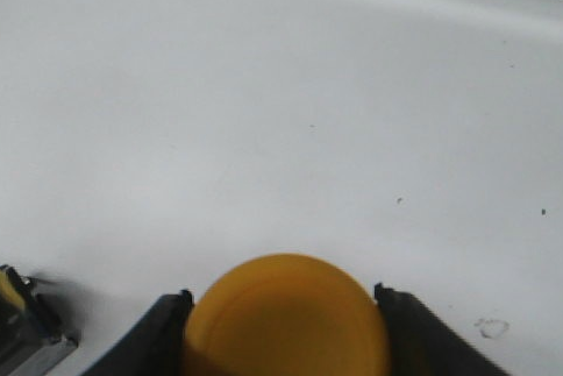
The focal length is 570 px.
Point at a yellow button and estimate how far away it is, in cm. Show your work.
Location: (286, 355)
Opposite edges: (183, 366), (389, 366)
Apparent size = 389 − 183 = 206 px
Real size ≈ 3.7 cm
Depth = focal length × real size ÷ apparent size = 570 × 3.7 ÷ 206 = 10.2 cm
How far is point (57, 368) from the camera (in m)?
0.18
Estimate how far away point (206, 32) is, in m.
0.21
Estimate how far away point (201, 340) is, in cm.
10.2
